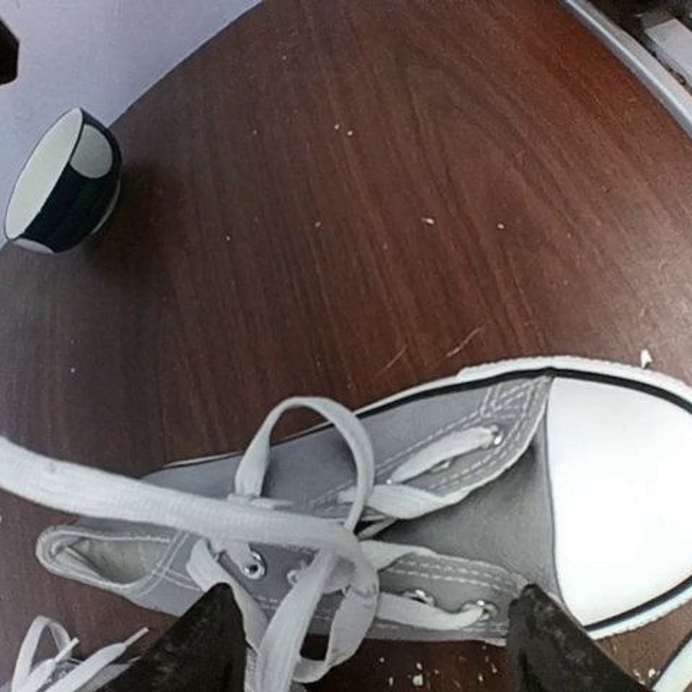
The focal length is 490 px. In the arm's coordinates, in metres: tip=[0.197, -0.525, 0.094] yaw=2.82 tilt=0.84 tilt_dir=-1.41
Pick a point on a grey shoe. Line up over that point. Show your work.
Grey shoe: pixel (586, 479)
Spot straight below the gripper: (423, 592)
Error right in the image ≈ 0.041 m
Error up in the image ≈ 0.028 m
Image right, in the arm's axes = (cos(yaw), sin(yaw)) = (cos(2.82), sin(2.82)) = (-0.949, 0.316)
Image up, in the arm's axes = (-sin(yaw), cos(yaw)) = (-0.316, -0.949)
Move = error right × image right + error up × image up = 0.041 × (-0.949, 0.316) + 0.028 × (-0.316, -0.949) = (-0.048, -0.014) m
New position = tip + move = (0.197, -0.525) + (-0.048, -0.014) = (0.149, -0.539) m
Length of the move = √((-0.048)² + (-0.014)²) = 0.050 m
Lined up already (within 0.02 m)? 0.050 ≥ 0.02, so no
